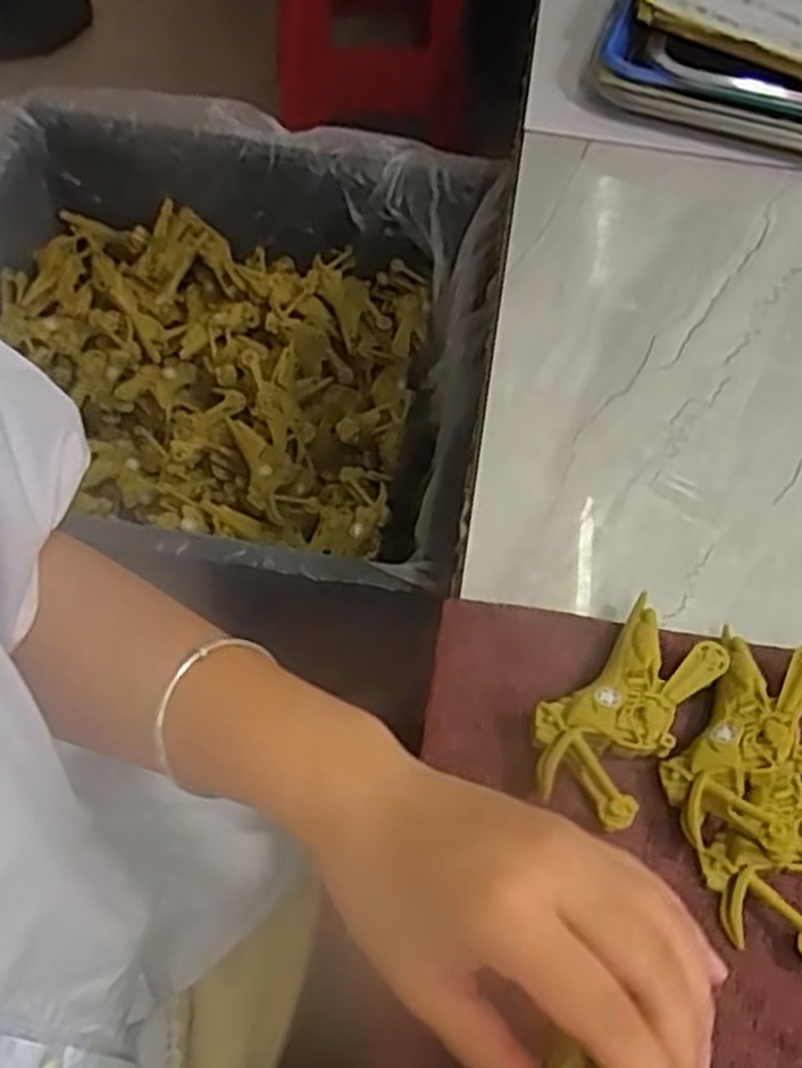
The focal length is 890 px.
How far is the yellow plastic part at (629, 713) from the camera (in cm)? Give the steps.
Edges: (656, 613), (541, 800)
True size ≈ 9.2 cm
Apparent size = √((656 - 541)² + (800 - 613)²) = 220 px
Distance = focal length × true size / apparent size = 890 × 9.2 / 220 = 37.2 cm
